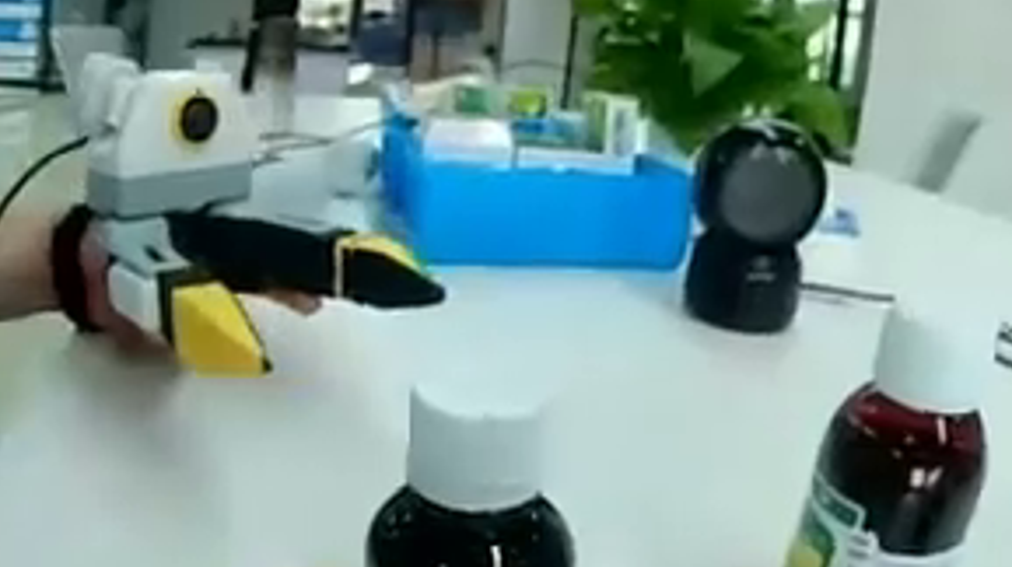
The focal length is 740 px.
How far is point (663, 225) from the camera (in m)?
0.59
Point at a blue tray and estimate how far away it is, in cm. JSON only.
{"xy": [456, 211], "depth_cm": 54.0}
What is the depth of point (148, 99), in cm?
28.9
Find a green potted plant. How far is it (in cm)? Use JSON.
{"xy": [716, 54], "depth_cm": 78.9}
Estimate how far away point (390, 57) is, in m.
5.49
